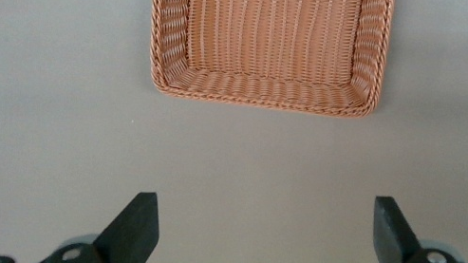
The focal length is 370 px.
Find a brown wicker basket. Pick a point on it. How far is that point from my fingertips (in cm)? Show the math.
Where the fingertips would meet: at (266, 216), depth ~ 16.4 cm
Brown wicker basket: at (266, 21), depth ~ 59.2 cm
Ahead = object depth - fingertip depth = 59.2 - 16.4 = 42.8 cm
Right of the fingertips ~ -2.7 cm
Down from the fingertips ~ -15.2 cm
Distance = sqrt(ahead**2 + right**2 + down**2) = sqrt(42.8**2 + (-2.7)**2 + (-15.2)**2) = 45.5 cm
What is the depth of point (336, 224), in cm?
65.6
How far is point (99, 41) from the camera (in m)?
0.61
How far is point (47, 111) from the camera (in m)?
0.63
